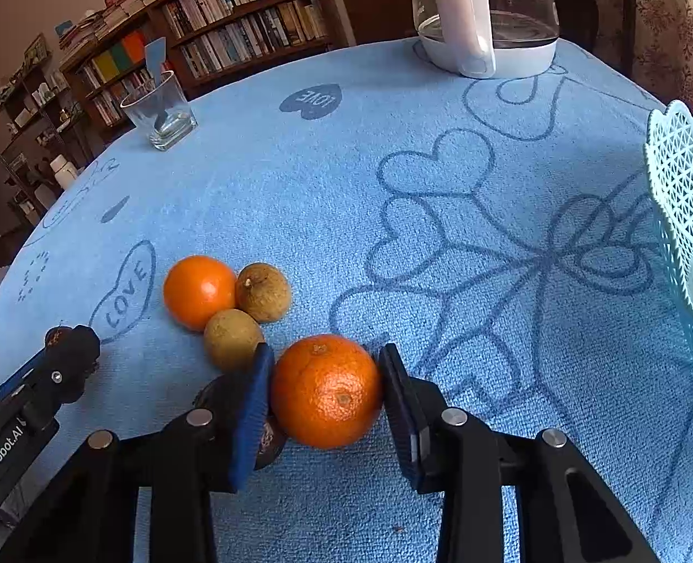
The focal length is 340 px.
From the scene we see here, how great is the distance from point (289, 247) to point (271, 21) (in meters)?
1.563

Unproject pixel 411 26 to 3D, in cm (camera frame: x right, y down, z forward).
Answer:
(34.1, -123.7, 129.7)

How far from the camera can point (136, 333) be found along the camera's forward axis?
17.3 cm

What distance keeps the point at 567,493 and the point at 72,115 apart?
2.483 meters

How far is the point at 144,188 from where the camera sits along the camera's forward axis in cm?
27.5

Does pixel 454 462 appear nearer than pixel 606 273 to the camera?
Yes

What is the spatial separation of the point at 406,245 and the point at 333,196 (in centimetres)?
5.9

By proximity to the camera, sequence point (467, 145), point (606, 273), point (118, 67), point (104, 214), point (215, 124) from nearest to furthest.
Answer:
point (606, 273) < point (467, 145) < point (104, 214) < point (215, 124) < point (118, 67)

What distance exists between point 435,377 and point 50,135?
2.296 metres

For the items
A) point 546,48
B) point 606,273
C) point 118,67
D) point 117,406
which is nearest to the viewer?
point 606,273

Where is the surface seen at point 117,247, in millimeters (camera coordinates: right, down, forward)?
(-183, -26, 227)

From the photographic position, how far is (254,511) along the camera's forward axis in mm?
106

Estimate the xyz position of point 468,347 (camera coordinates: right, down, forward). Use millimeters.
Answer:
(48, 26, 126)

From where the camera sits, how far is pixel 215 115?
33.6 cm

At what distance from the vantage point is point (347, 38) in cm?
132.6

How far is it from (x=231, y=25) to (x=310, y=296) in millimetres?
1676

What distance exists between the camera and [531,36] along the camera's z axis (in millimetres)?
211

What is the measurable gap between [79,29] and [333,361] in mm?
2205

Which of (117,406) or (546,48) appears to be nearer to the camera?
(117,406)

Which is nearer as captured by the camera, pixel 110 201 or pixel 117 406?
pixel 117 406

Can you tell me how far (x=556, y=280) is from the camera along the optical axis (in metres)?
0.131

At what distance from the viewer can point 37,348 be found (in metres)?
0.185

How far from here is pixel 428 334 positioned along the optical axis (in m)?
0.134
